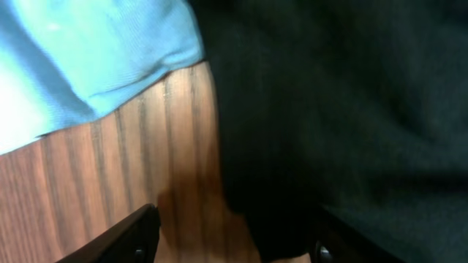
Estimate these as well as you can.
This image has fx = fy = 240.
**What's the horizontal offset of the dark fabric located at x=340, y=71 from the tool tip in this view? Answer in cm. Use signs: + is left.**
-3.9

**Find how much the dark fabric is above or below the end effector axis, per the wrist camera. Answer in cm. Positive means down.**
-5.5

**What's the depth of the dark fabric in this frame? Answer in cm.**
8.5

